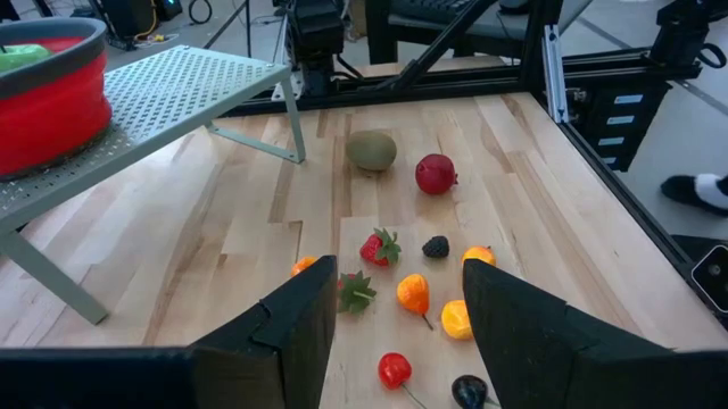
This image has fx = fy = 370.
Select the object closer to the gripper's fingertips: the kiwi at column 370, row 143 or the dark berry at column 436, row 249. the dark berry
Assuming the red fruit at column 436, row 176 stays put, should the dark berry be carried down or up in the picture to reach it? up
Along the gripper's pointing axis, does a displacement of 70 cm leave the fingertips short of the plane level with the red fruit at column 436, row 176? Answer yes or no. no
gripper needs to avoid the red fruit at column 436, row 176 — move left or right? left
